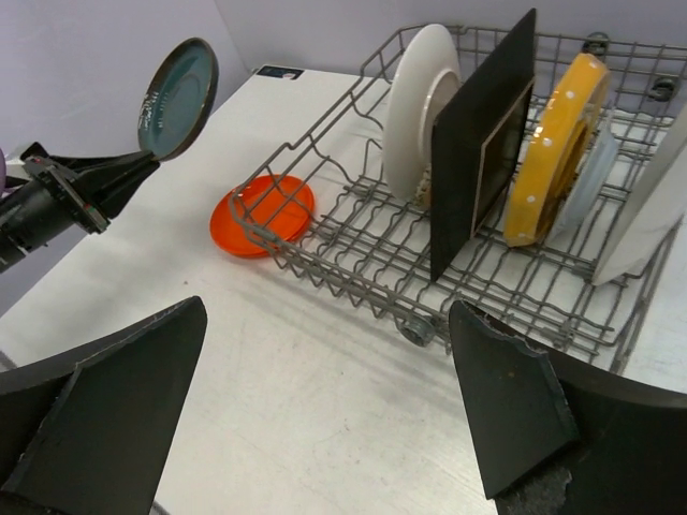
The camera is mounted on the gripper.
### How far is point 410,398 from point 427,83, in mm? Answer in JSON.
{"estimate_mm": 323}

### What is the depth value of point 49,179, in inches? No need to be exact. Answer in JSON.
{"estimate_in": 16}

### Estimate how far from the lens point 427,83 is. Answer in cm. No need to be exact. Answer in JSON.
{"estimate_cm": 43}

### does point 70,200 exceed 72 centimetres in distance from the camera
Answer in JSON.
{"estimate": false}

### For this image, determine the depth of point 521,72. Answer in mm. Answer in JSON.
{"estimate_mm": 386}

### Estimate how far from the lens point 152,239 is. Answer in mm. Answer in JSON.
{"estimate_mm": 648}

